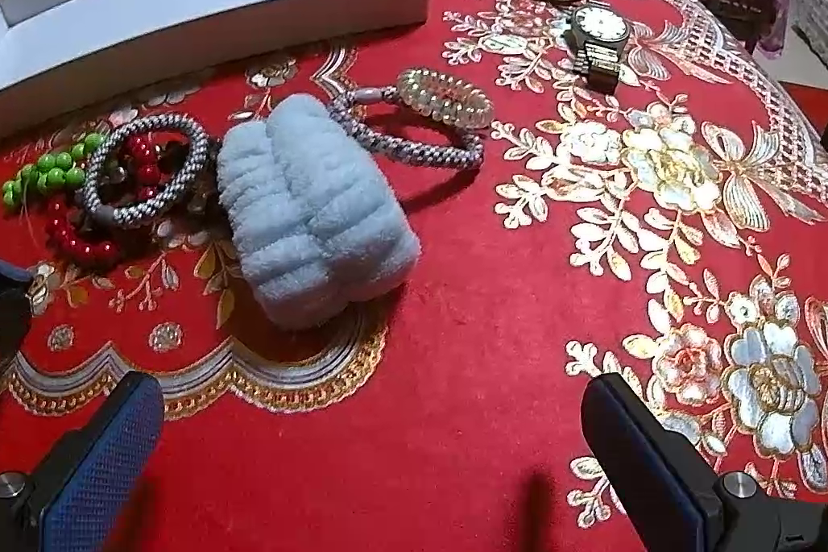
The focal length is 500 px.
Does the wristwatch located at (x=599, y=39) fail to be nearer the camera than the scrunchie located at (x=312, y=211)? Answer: yes
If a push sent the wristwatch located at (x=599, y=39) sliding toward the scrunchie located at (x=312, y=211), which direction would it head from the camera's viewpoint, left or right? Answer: left
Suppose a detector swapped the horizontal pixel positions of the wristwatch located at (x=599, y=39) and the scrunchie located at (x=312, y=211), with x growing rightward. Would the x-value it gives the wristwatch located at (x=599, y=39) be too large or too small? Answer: too small
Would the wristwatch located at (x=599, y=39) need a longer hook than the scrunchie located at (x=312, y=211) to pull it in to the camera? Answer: yes
